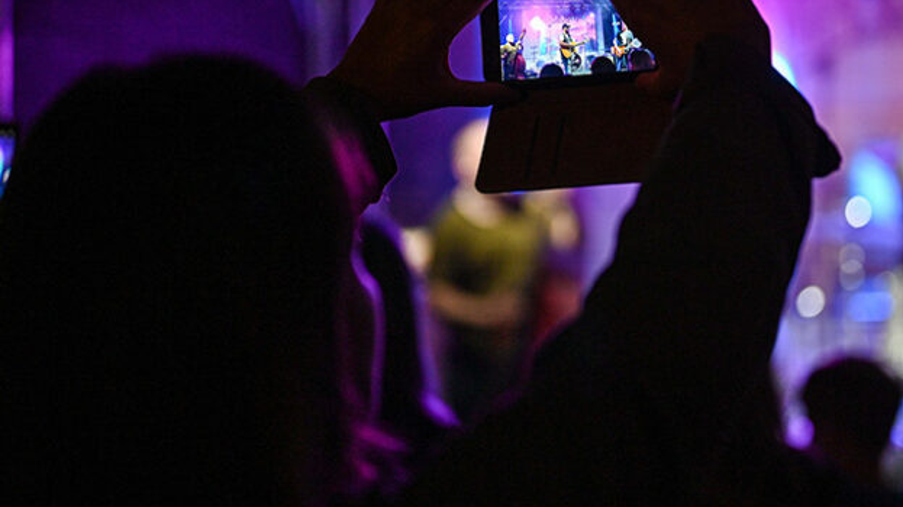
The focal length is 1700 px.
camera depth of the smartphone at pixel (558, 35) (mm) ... 1349
